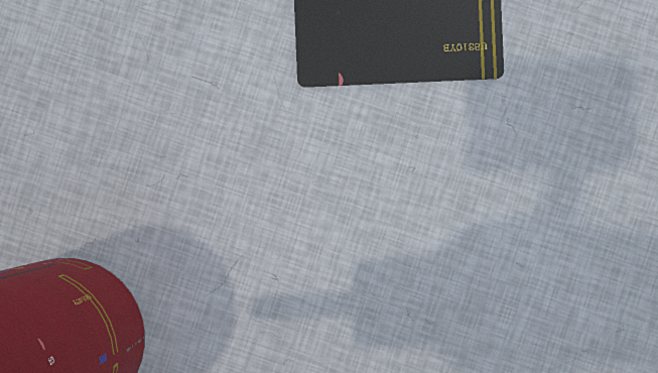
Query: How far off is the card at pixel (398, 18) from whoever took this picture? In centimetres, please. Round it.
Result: 22 cm, roughly.
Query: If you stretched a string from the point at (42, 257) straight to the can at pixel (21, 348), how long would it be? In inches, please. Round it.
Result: I'd say 4 in.
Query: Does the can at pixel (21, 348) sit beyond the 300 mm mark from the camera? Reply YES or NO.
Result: NO
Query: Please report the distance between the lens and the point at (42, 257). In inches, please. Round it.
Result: It's about 9 in away.
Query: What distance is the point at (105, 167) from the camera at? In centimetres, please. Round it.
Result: It's roughly 23 cm from the lens.
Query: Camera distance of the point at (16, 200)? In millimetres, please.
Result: Its depth is about 227 mm.
